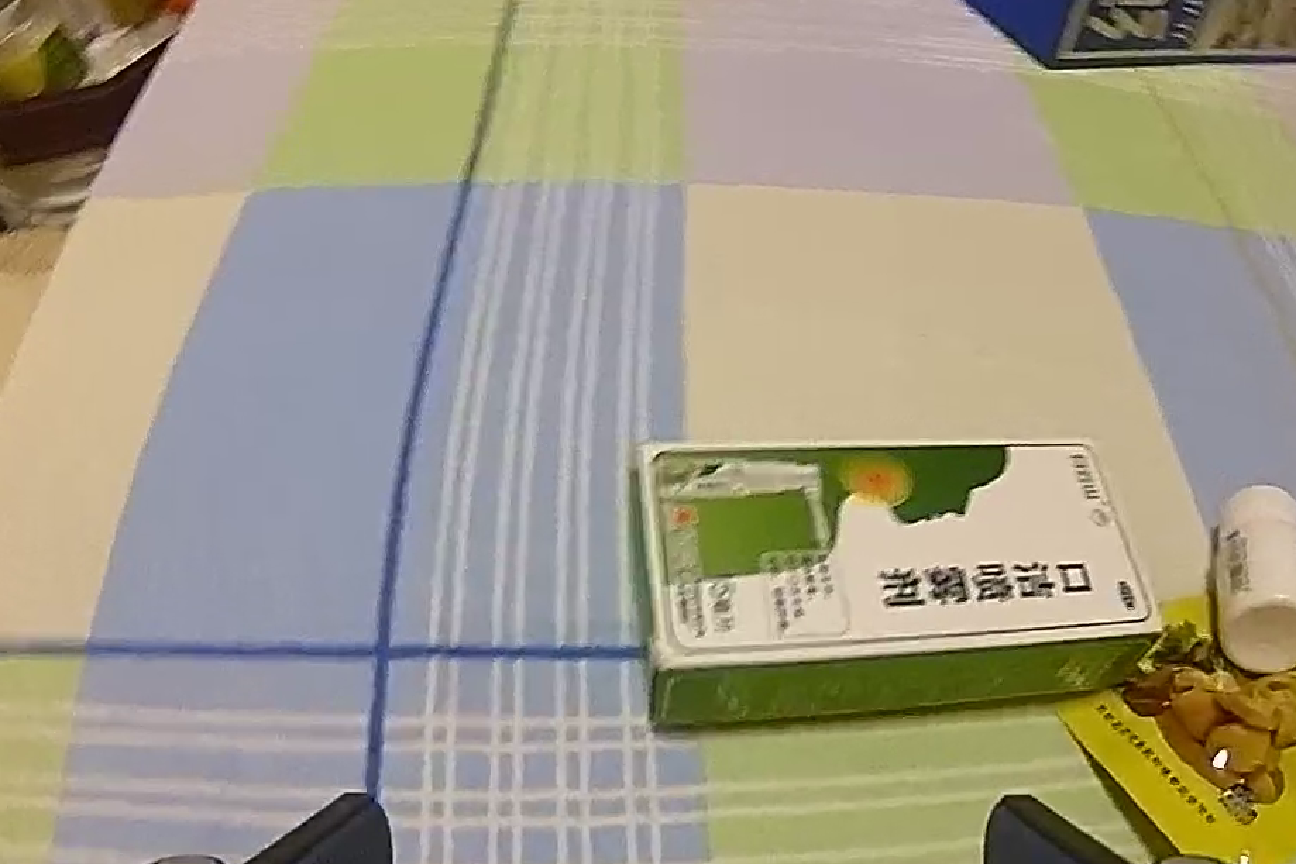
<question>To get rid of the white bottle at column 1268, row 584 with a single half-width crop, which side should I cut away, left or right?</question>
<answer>right</answer>
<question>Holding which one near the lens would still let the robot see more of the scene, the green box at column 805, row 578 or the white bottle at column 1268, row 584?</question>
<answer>the white bottle</answer>
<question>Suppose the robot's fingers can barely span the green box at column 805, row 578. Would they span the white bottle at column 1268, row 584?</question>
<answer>yes</answer>
